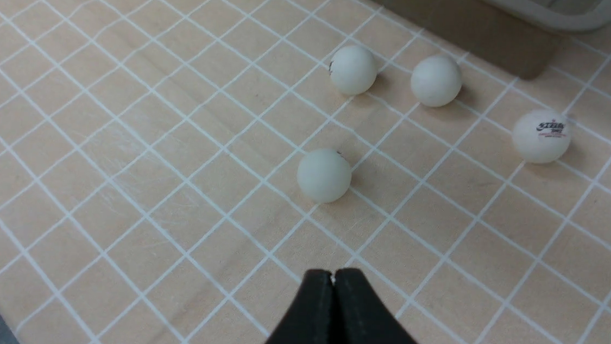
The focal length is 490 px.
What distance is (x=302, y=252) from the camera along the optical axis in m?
0.354

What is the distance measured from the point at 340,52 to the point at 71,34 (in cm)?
27.8

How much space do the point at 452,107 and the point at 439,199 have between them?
0.087 m

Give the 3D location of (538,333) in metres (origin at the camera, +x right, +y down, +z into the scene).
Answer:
(0.147, 0.102, 0.309)

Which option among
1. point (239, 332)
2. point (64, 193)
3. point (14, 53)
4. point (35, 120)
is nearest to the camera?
point (239, 332)

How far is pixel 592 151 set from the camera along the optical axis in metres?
0.372

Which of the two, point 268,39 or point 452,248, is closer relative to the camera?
point 452,248

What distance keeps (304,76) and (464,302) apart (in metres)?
0.231

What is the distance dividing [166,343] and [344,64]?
0.804 ft

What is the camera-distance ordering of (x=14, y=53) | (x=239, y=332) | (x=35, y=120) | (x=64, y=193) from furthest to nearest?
(x=14, y=53)
(x=35, y=120)
(x=64, y=193)
(x=239, y=332)

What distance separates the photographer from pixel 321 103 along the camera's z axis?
42.2 cm

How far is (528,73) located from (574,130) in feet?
0.193

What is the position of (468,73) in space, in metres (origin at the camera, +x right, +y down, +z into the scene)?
(0.141, -0.085, 0.423)

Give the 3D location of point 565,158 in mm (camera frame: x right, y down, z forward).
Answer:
(197, -10, 371)

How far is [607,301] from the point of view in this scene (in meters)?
0.315

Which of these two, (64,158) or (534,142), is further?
(64,158)

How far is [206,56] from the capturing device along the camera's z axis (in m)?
0.463

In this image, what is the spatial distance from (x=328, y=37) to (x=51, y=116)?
25.7 cm

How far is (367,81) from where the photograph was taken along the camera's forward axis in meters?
0.402

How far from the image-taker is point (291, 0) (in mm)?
490

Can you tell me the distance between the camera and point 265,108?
0.425m

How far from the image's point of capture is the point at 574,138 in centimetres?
37.9
